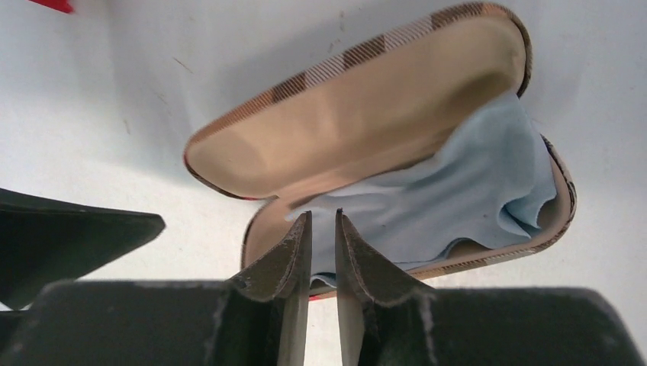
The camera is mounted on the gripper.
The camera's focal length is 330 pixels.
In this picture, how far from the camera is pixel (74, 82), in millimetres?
Roughly 232 millimetres.
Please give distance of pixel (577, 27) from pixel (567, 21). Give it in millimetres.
Roughly 5 millimetres.
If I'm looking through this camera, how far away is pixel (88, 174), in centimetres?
Roughly 25.5 centimetres.
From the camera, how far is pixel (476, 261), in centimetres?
Roughly 13.3 centimetres.
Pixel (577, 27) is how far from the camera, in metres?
Roughly 0.135 metres.
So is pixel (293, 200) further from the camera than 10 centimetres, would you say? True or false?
True.
